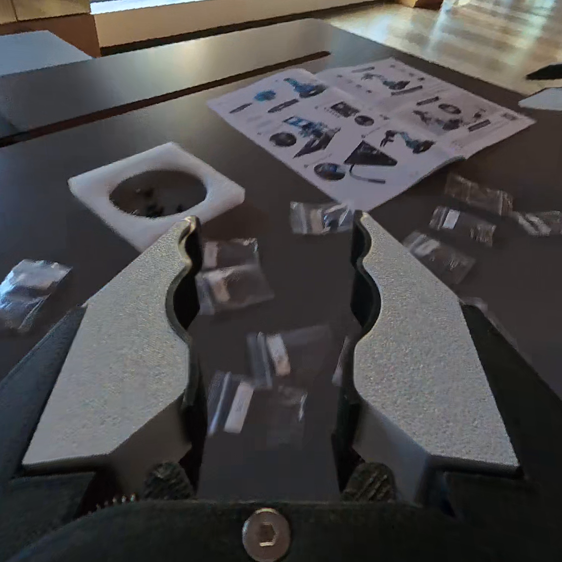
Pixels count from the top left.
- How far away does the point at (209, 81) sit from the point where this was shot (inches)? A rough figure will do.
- Looks like 23 in.
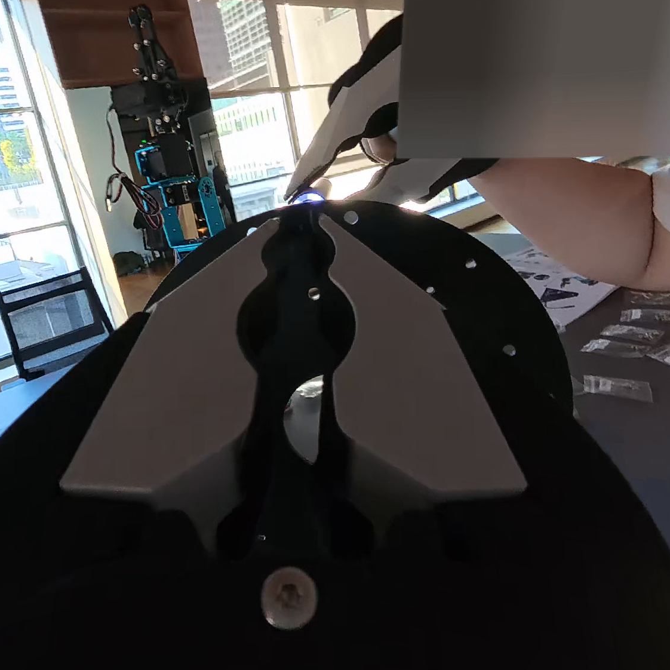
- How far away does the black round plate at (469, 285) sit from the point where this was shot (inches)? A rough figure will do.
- Looks like 6 in.
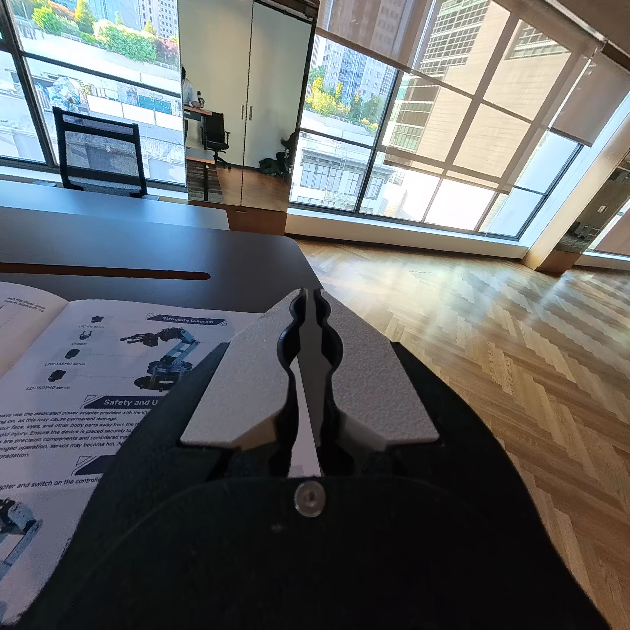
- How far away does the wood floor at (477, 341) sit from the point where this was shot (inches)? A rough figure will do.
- Looks like 95 in.
